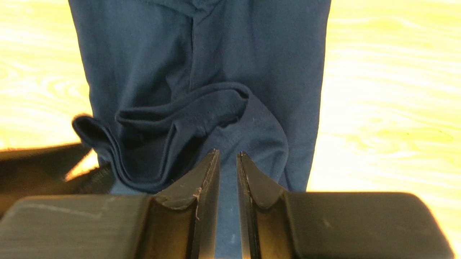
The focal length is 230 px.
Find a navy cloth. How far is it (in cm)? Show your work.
Pixel: (204, 67)
Edges: (74, 129), (317, 129)
Span in the image = 317 - 74 = 243 px
True span ≈ 18.2 cm
Distance = focal length × true span / span in the image = 230 × 18.2 / 243 = 17.2 cm
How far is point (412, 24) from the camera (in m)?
0.158
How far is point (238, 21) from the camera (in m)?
0.175
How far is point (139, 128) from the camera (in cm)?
19.5
